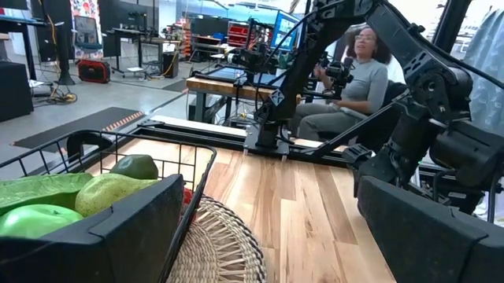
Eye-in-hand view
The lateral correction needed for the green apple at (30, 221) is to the left.
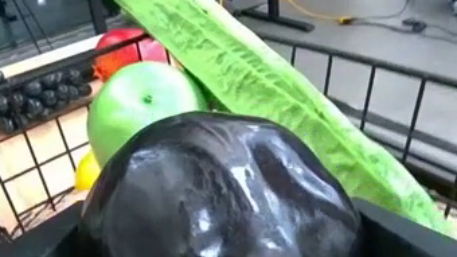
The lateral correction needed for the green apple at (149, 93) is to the left.
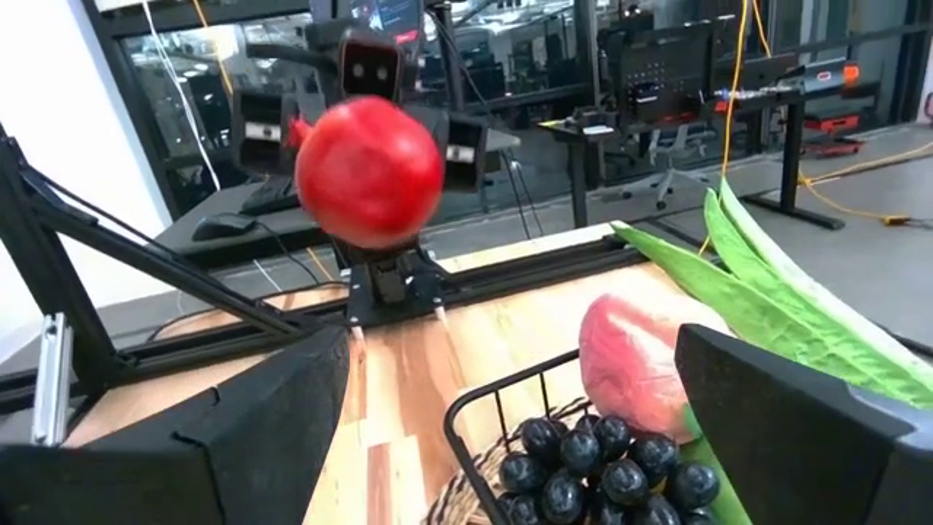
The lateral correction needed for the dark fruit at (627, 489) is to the right.
